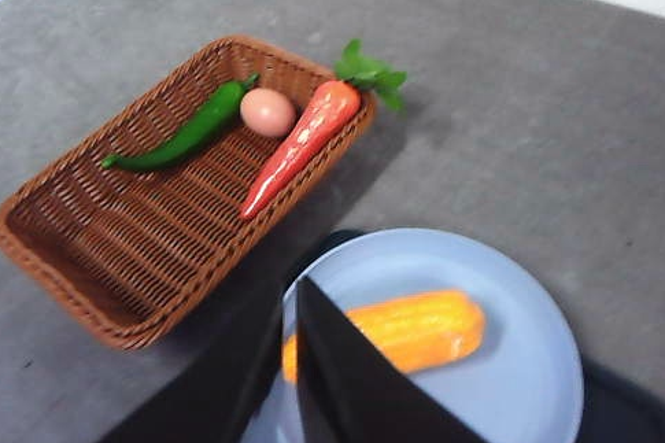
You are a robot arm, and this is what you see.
Is it false that the brown wicker basket located at (x=128, y=247) sits right of the photo's centre?
A. yes
B. no
Answer:
A
Which side edge, right or left, could the brown wicker basket located at (x=128, y=247) reach with the shorter sideways trip?
A. left
B. right
Answer:
A
Would shifting the red-orange carrot located at (x=335, y=100) a little to the right in the picture bring it closer to the green pepper located at (x=218, y=110) there?
A. yes
B. no
Answer:
B
If this photo were printed as a transparency, would the green pepper located at (x=218, y=110) appear on the right or left when viewed face-up?
A. left
B. right
Answer:
A
